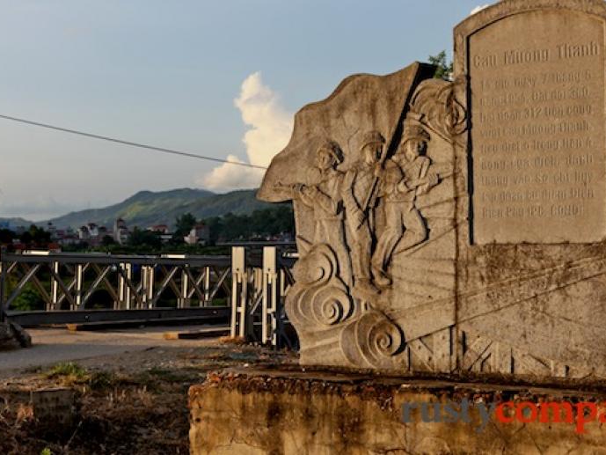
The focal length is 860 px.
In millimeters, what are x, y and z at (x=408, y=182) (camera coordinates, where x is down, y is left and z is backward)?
(-345, -812, -6581)

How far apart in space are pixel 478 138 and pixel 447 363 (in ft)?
5.58

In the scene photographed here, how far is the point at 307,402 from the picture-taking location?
6246 millimetres

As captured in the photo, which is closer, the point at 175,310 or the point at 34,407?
the point at 34,407

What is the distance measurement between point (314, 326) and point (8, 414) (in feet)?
11.2

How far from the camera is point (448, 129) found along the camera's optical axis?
6.48 metres

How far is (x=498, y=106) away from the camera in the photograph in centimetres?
636

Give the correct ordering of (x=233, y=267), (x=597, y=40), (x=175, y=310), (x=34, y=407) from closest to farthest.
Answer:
(x=597, y=40) → (x=34, y=407) → (x=233, y=267) → (x=175, y=310)

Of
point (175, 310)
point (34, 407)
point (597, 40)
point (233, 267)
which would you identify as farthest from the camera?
point (175, 310)

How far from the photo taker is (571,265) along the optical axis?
19.8 feet

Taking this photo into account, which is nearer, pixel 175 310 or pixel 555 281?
pixel 555 281

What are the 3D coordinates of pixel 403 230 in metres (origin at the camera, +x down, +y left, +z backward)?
(0.02, -0.78, -6.61)

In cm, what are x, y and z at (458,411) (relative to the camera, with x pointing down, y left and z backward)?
(125, -106, -581)

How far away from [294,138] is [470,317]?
6.88ft

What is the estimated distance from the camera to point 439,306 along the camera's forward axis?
645cm

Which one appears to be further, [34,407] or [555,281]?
[34,407]

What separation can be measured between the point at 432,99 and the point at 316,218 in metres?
1.34

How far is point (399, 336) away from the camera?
659 centimetres

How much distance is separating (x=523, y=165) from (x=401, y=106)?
1066mm

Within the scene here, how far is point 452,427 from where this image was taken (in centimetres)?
583

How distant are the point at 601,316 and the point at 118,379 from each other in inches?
248

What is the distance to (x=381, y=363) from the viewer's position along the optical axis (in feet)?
21.8

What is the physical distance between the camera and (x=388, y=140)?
669cm
